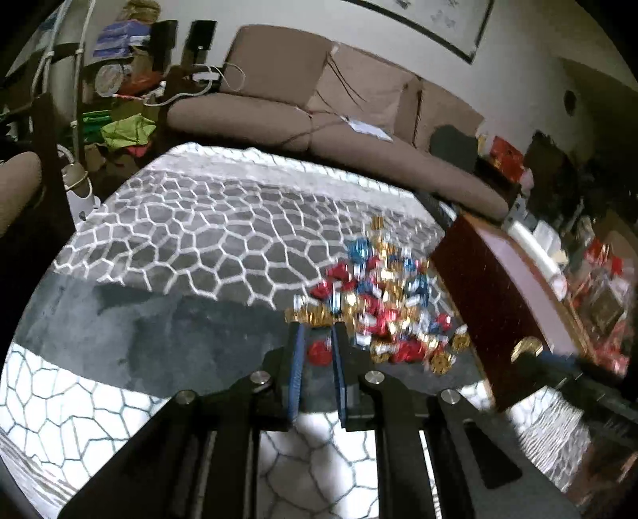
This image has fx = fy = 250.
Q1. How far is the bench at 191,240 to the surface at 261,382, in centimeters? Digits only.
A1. 21.5

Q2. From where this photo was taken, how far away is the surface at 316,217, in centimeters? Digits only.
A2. 34.4

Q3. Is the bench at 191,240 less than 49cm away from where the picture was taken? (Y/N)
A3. Y

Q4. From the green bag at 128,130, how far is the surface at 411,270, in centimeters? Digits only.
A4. 126.9

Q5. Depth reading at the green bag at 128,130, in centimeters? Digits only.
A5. 74.8

